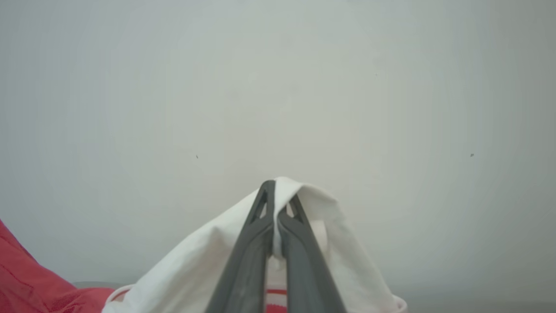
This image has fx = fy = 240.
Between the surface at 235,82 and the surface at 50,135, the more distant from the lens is the surface at 50,135.
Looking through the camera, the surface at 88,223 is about 68.9 cm away.
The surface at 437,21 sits 42.5 cm from the camera.
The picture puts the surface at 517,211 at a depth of 43.8 cm.
